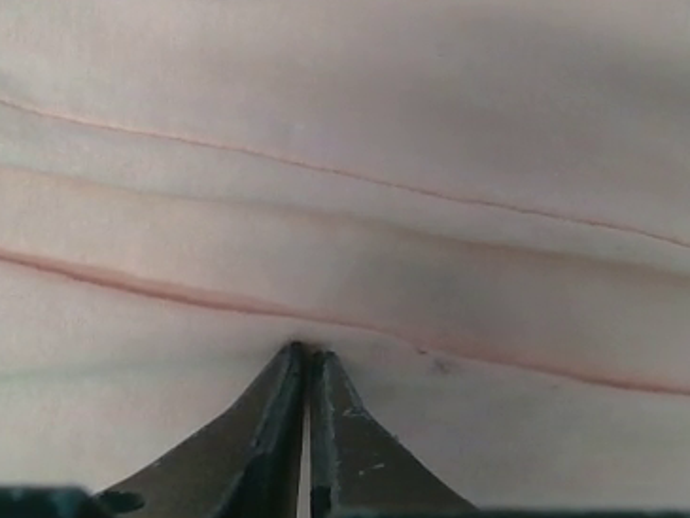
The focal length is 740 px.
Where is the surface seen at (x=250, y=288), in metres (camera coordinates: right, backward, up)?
(-0.019, -0.145, -0.006)

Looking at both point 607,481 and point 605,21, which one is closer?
point 605,21

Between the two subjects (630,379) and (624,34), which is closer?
(624,34)

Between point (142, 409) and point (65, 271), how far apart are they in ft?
0.106

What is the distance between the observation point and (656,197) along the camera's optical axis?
14.7 cm

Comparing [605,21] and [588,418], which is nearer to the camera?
[605,21]

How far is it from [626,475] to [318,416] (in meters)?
0.094

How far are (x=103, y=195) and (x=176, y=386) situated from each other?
0.135ft

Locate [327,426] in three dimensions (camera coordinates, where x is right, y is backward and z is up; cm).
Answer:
(-0.2, -10.1, -2.3)

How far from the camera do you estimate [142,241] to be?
14.0 centimetres

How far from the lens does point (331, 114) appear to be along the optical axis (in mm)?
138

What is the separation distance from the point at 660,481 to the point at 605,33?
9.9 cm

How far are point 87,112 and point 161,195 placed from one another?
20 millimetres

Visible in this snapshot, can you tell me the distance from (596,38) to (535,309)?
2.10 inches

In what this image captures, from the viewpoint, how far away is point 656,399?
0.526 ft

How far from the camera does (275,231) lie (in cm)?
14.2

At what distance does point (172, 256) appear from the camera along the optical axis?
142 mm

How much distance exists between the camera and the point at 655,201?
0.484ft

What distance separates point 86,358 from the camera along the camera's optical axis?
14.6 cm

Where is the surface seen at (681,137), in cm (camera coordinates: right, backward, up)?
(6.5, -14.4, 2.4)

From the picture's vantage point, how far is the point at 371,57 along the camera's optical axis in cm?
13.5
